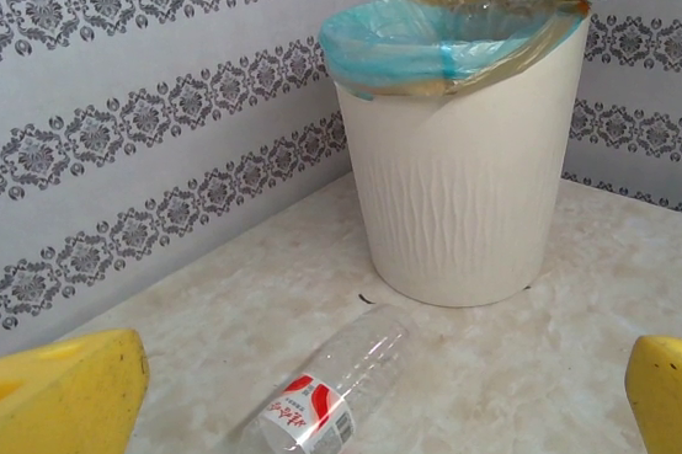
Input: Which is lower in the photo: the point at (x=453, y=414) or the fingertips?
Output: The point at (x=453, y=414).
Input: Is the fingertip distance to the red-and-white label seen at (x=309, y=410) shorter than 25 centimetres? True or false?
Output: False.
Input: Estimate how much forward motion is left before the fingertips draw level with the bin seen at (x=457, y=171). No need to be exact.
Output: 33 centimetres.
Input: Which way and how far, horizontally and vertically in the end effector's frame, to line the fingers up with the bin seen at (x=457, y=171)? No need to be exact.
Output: 6 centimetres right, then 11 centimetres down.
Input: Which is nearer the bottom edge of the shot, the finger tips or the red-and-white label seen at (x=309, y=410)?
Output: The red-and-white label seen at (x=309, y=410).
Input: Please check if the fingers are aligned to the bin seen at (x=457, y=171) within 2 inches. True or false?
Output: False.
